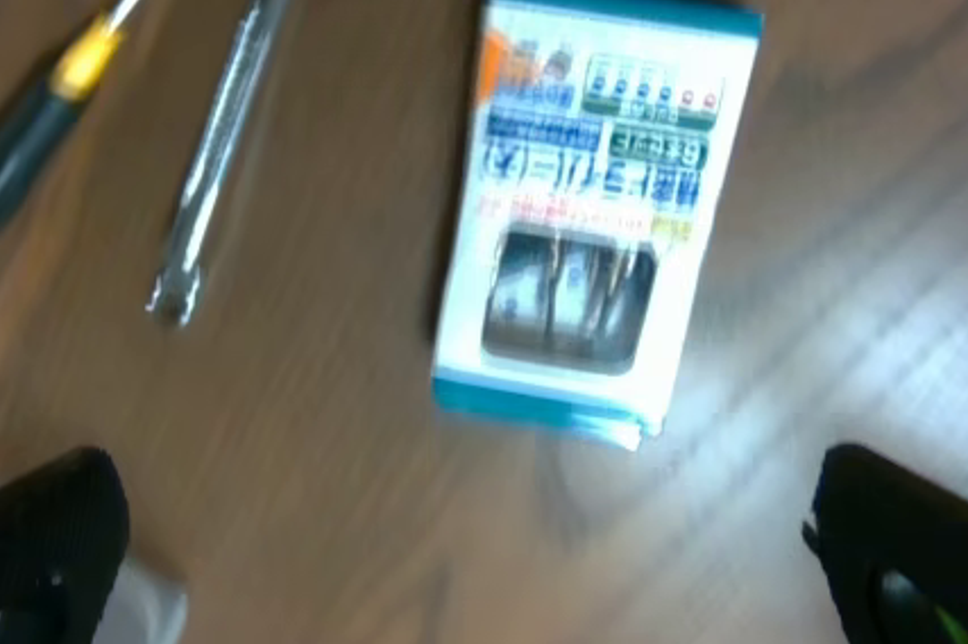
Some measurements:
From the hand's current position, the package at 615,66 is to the right.
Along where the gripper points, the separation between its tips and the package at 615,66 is five inches.
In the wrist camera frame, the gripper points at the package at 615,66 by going up.
